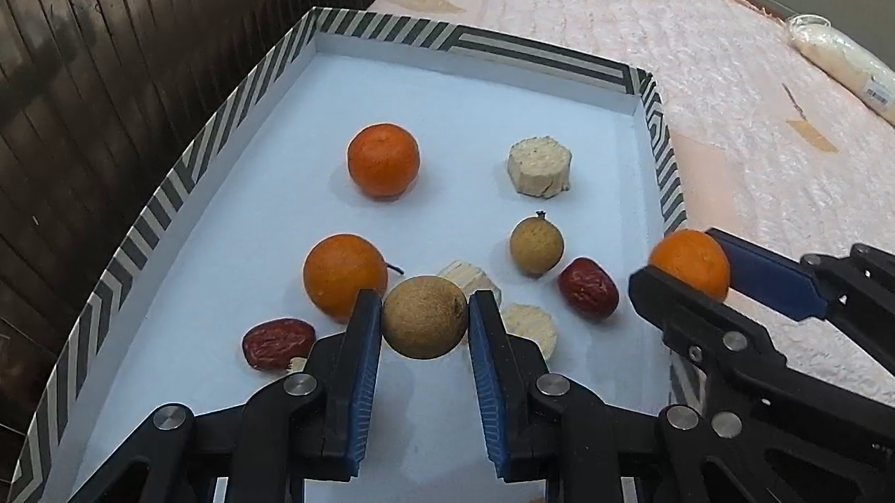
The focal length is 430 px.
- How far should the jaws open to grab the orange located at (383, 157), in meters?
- Just about 0.03 m.
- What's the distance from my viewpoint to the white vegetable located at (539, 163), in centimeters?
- About 20 cm.
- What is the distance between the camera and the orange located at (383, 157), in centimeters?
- Roughly 19 cm from the viewpoint.
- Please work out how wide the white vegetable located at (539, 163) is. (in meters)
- I'd estimate 0.03 m.
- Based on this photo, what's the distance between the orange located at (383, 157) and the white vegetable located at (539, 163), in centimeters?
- My estimate is 7 cm.
